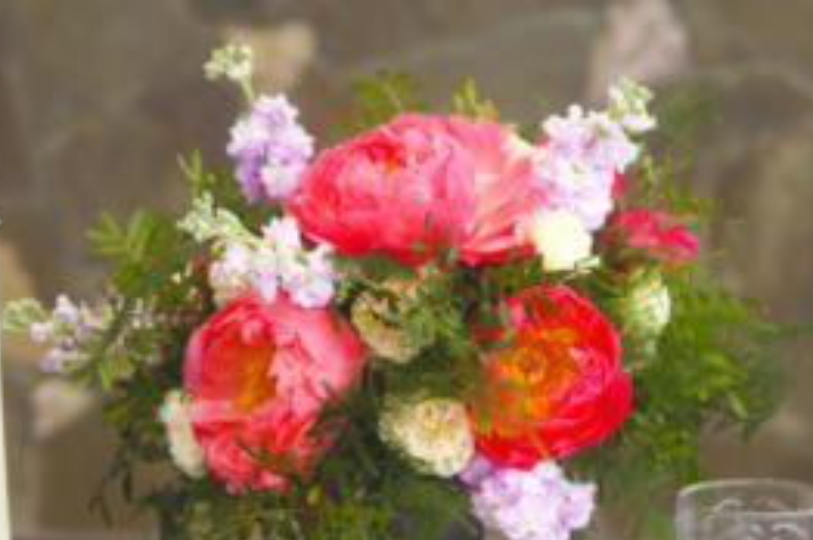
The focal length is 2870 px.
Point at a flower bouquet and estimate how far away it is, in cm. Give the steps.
Position in the image: (404, 346)
Endpoints: (113, 426), (709, 271)
Apparent size = sqrt((709 - 113)^2 + (426 - 271)^2) = 616 px
Real size: about 36.1 cm
Distance from the camera = focal length * real size / apparent size = 2870 * 36.1 / 616 = 168.2 cm
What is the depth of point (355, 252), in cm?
166.3
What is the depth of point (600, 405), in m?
1.683
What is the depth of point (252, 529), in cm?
169.3
